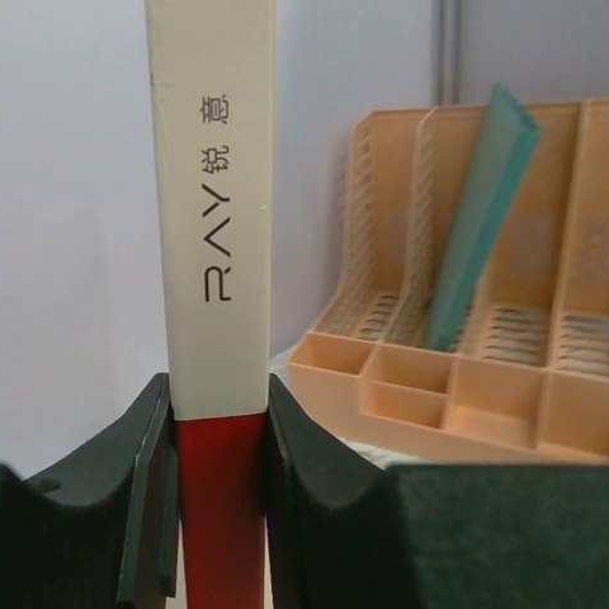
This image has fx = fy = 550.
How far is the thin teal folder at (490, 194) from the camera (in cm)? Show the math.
Actual span: about 24.0 cm
Edge pixels: (444, 349), (518, 103)
Apparent span = sqrt((518 - 444)^2 + (349 - 103)^2) = 257 px
Depth = focal length * actual span / apparent span = 550 * 24.0 / 257 = 51.4 cm
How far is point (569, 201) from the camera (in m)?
0.630
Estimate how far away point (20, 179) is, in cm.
49.6
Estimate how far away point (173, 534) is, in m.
0.107
